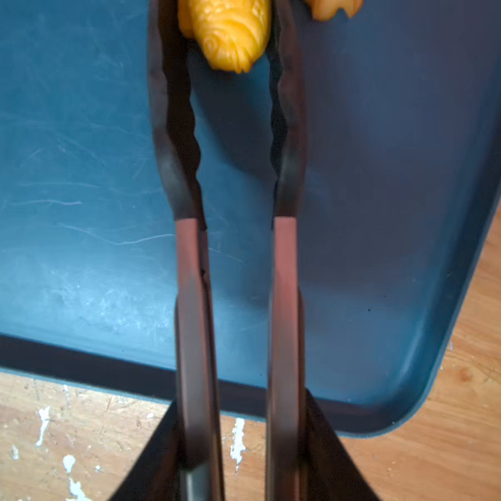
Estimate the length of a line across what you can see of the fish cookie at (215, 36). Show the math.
Actual span ≈ 3.3 cm
Edge pixels: (186, 36), (269, 36)
Span in the image = 269 − 186 = 83 px
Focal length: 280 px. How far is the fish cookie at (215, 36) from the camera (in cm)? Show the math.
Distance from the camera = focal length × actual span ÷ span in the image = 280 × 3.3 ÷ 83 = 11.1 cm
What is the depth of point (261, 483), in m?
0.163
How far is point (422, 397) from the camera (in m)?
0.147
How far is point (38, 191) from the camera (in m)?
0.126
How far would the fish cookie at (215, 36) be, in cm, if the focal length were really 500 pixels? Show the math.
Distance from the camera = focal length × actual span ÷ span in the image = 500 × 3.3 ÷ 83 = 19.9 cm
